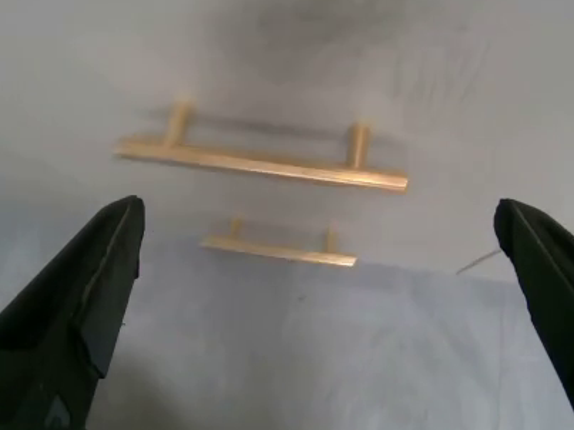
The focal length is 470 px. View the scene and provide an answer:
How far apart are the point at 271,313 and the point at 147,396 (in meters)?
0.202

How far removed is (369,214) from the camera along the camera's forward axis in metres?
0.372

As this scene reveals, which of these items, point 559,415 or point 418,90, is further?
point 559,415

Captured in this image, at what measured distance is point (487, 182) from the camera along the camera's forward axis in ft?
0.964

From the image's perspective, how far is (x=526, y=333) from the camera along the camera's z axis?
64.1 cm

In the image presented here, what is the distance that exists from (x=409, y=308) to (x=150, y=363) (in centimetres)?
36.9

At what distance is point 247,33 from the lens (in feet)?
0.623

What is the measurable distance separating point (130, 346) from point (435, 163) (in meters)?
0.533

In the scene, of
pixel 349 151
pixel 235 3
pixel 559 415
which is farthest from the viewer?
pixel 559 415

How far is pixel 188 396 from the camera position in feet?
2.067

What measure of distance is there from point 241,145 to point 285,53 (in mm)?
94

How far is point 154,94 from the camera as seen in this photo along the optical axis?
0.789 ft

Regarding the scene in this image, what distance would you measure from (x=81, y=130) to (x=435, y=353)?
53.7 cm

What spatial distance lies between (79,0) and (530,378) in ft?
2.222

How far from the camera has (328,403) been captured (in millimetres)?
623

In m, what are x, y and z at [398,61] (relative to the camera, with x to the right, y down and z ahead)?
(0.047, -0.064, 0.196)

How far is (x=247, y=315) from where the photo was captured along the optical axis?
0.660 m

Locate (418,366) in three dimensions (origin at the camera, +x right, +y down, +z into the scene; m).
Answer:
(0.179, 0.207, 0.634)

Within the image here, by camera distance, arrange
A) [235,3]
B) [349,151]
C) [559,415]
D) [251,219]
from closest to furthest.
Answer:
[235,3], [349,151], [251,219], [559,415]

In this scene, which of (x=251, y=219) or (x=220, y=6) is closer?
(x=220, y=6)

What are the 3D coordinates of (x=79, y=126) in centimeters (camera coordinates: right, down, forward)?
(-12.6, -5.4, 28.5)

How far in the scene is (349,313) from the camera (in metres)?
0.655
